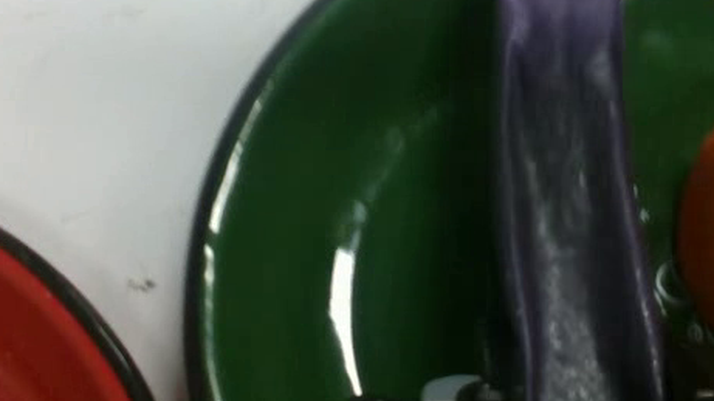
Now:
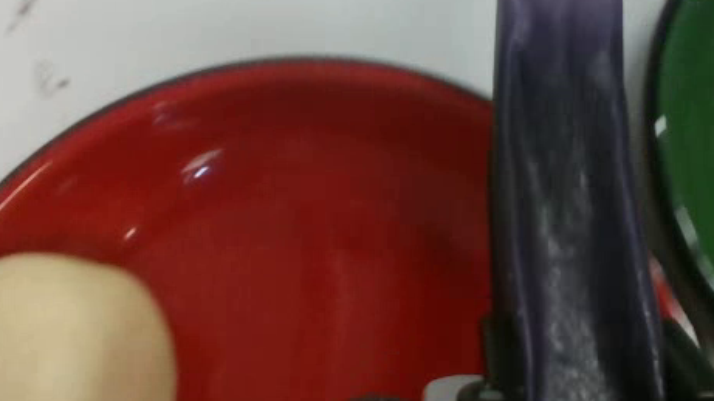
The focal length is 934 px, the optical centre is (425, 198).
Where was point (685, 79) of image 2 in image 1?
[246, 219]
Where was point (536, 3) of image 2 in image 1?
moved
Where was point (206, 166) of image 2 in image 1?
out of view
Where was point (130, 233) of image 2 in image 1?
out of view
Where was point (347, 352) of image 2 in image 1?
out of view
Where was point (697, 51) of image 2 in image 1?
[267, 183]
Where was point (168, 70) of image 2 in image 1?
out of view
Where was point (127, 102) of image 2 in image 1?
out of view
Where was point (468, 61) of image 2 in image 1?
[29, 181]
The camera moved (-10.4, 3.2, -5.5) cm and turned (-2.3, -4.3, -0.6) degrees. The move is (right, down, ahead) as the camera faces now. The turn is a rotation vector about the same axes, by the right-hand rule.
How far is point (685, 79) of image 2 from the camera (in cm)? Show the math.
Same point in image 1: (246, 219)
Lens distortion: small
Without the rotation = (246, 219) rotated by (2.3, 4.3, 0.6) degrees = (318, 180)
Parallax in x = 318 - 685 = -367 px
Pixels from centre = 318 - 425 = -107 px
Depth = (focal length · move right - pixels from centre · move ahead) / parallax = (934 · (-10.4) - (-107) · (-5.5)) / (-367) = (-9713.6 - 588.5) / (-367) = -10302.1 / (-367) = 28.1 cm
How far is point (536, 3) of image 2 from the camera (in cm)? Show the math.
Same point in image 1: it moved, so can't triangulate
Estimated depth ≈ 18.8 cm
